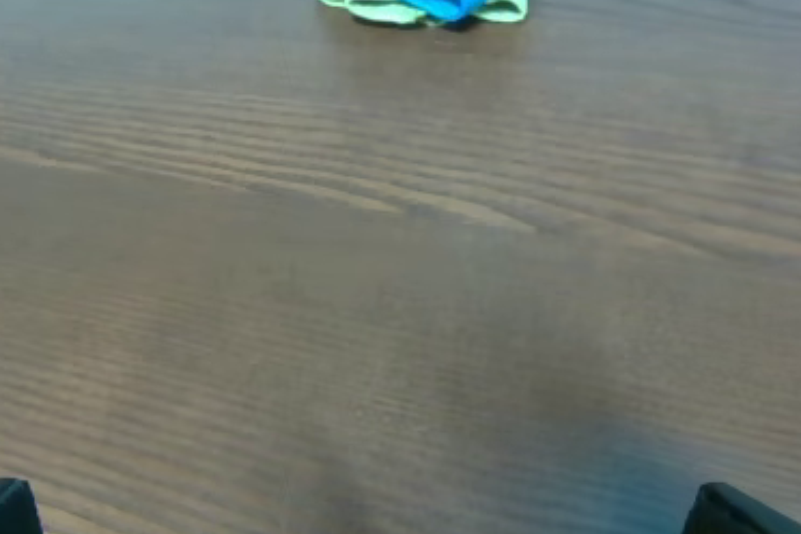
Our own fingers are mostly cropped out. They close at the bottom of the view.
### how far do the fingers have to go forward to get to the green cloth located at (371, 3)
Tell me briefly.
Something like 39.5 centimeters.

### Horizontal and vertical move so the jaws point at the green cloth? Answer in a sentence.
Translate 1.0 centimeters to the right and 3.0 centimeters up.

